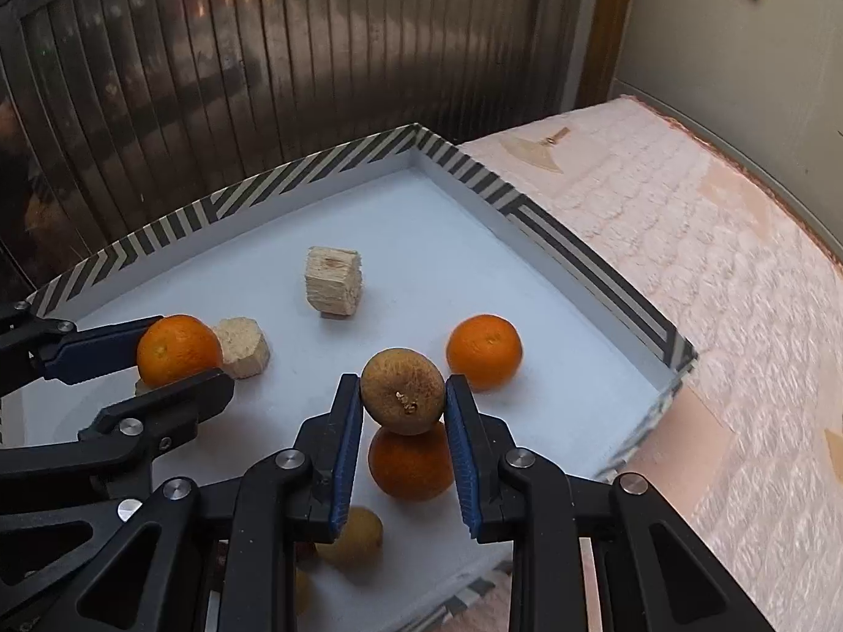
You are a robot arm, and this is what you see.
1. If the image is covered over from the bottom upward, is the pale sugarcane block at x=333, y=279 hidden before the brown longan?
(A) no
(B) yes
A
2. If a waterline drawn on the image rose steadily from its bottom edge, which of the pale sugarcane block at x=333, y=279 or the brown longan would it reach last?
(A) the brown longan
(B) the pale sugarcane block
B
